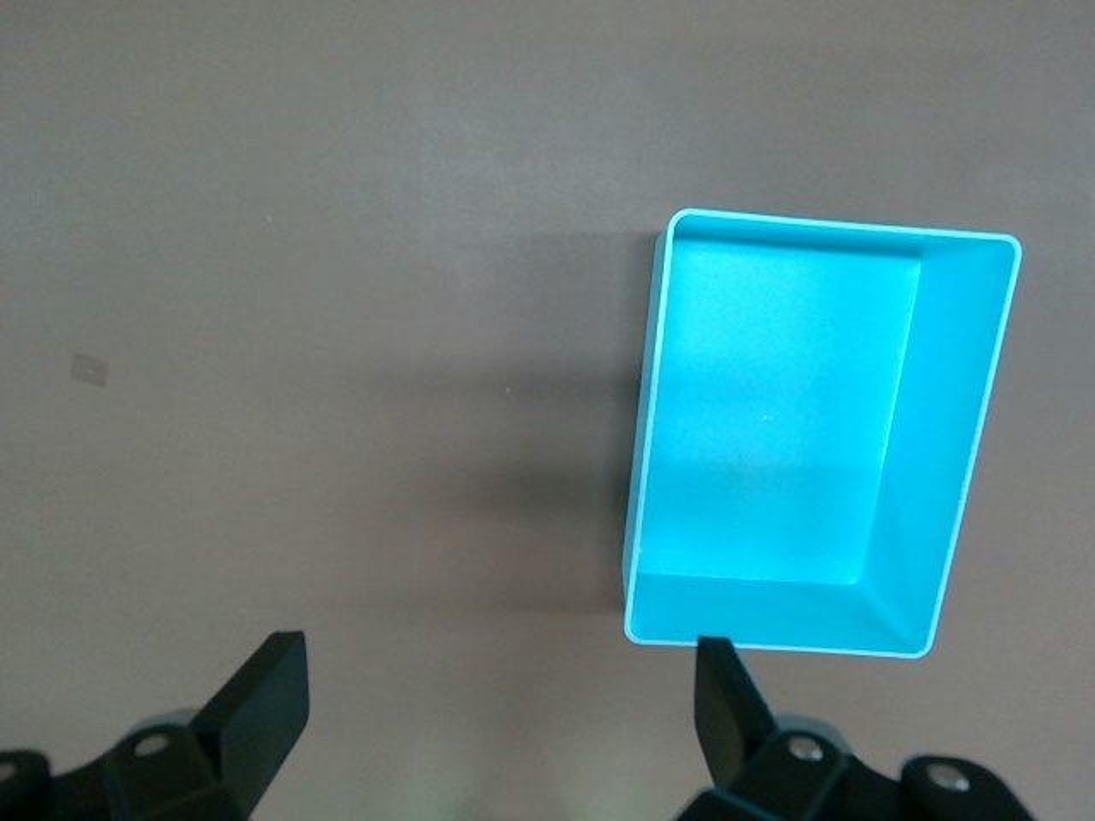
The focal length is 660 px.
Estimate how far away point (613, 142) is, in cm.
51.7
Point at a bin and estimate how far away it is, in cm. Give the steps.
Pixel: (950, 430)
Endpoints: (639, 421), (976, 454)
Apparent size = sqrt((976 - 639)**2 + (454 - 421)**2) = 339 px
Actual size ~ 24.3 cm
Depth = focal length * actual size / apparent size = 660 * 24.3 / 339 = 47.3 cm
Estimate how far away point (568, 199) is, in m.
0.526
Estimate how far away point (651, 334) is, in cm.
51.0
